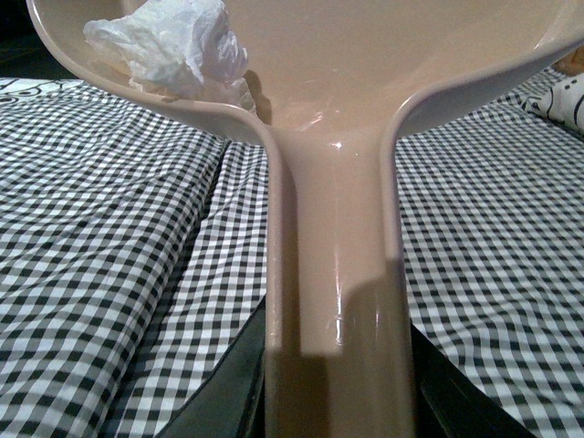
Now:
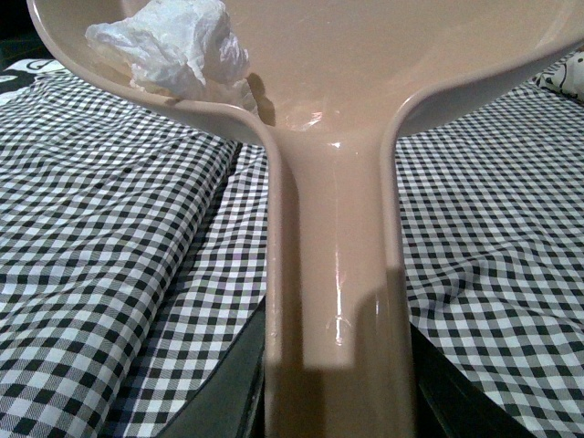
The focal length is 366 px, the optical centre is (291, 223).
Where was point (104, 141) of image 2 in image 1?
[59, 186]
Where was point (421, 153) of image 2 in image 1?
[408, 190]
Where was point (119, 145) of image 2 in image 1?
[77, 190]
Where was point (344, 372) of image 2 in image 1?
moved
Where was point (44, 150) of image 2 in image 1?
out of view
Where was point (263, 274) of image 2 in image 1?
hidden
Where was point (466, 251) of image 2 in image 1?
[463, 314]
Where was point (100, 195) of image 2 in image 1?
[48, 259]
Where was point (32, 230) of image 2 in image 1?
out of view
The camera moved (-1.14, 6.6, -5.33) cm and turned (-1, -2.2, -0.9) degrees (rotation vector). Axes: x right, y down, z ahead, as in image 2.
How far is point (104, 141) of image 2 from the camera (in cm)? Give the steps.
Match in image 1: (59, 186)
Lens distortion: small
Corrected for the turn = (59, 186) rotated by (1, 2.2, 0.9) degrees = (78, 177)
Parallax in y = 177 - 141 = 36 px
Pixels from centre = 177 - 223 = -46 px
Depth = (focal length · move down - pixels from centre · move ahead) / parallax = (366 · 6.6 - (-46) · (-5.33)) / 36 = (2415.6 - 245.18) / 36 = 2170.42 / 36 = 60.3 cm
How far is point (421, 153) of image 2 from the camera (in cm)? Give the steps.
Match in image 1: (408, 190)
Lens distortion: small
Corrected for the turn = (408, 190) rotated by (1, 2.2, 0.9) degrees = (424, 185)
Parallax in y = 185 - 153 = 32 px
Pixels from centre = 185 - 223 = -38 px
Depth = (focal length · move down - pixels from centre · move ahead) / parallax = (366 · 6.6 - (-38) · (-5.33)) / 32 = (2415.6 - 202.54) / 32 = 2213.06 / 32 = 69.2 cm
